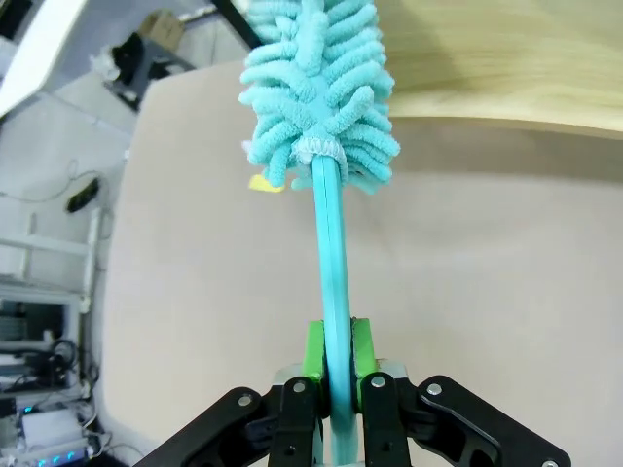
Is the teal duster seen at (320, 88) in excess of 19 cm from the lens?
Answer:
no
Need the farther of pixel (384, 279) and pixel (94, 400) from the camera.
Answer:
pixel (94, 400)
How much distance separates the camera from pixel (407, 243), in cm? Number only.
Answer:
37.8
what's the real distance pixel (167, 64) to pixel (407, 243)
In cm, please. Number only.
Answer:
191.5
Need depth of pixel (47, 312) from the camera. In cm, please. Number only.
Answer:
147.4
